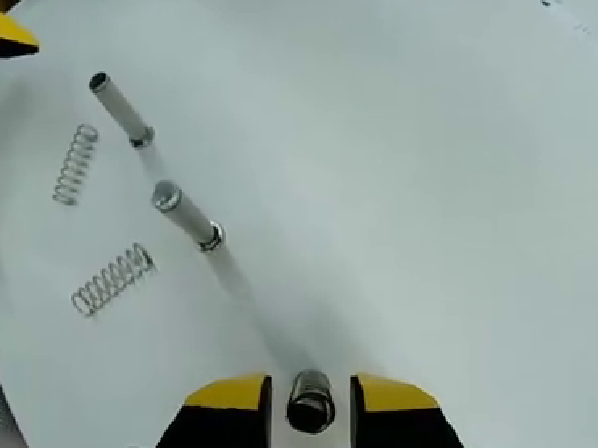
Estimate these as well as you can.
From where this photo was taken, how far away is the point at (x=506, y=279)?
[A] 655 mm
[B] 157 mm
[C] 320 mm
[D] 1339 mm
B
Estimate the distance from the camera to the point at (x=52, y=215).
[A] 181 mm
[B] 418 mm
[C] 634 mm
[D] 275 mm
A
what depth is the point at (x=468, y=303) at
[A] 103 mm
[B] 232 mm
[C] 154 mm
C
